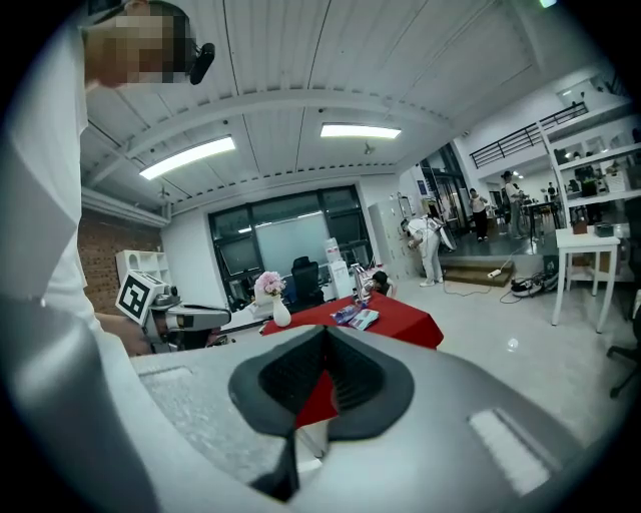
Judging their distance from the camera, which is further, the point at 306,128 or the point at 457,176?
the point at 457,176

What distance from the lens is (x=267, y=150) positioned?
2027mm

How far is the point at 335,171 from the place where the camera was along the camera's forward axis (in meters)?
3.166

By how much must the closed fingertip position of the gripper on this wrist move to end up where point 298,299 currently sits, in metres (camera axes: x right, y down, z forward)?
(-0.426, 0.733, 2.362)

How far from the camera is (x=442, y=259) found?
2.905 m

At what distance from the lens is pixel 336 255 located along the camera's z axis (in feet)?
9.416

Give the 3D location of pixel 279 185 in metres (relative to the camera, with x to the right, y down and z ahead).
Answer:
(-0.912, -1.353, 2.881)

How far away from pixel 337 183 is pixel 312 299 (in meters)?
2.676

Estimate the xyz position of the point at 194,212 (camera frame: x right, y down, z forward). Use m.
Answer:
(-2.643, -0.802, 2.484)

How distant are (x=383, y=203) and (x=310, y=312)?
2.833 metres

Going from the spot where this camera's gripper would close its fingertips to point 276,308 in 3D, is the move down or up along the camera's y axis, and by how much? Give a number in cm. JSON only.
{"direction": "down", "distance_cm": 28.5}

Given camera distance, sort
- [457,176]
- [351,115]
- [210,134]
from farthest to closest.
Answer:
[457,176] > [351,115] > [210,134]

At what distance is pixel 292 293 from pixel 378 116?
10.212 feet

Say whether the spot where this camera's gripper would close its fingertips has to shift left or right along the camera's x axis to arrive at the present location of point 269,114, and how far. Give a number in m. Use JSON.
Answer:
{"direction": "left", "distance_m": 0.644}

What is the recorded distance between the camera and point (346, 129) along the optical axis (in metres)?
1.543

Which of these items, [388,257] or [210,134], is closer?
[210,134]

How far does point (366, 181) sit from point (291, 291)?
2.996m

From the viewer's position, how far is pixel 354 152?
2709 millimetres

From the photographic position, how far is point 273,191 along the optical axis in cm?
300.1

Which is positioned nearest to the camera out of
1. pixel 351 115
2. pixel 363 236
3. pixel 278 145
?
pixel 351 115

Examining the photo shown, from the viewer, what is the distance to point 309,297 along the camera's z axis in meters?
2.424

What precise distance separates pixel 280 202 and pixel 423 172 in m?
4.615

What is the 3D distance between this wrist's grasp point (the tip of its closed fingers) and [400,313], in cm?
72.1

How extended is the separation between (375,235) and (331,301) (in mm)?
1788

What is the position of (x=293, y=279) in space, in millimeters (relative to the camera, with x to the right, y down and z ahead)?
(-522, 453, 2521)

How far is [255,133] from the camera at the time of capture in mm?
1609

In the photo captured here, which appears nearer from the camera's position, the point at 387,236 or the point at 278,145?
the point at 278,145
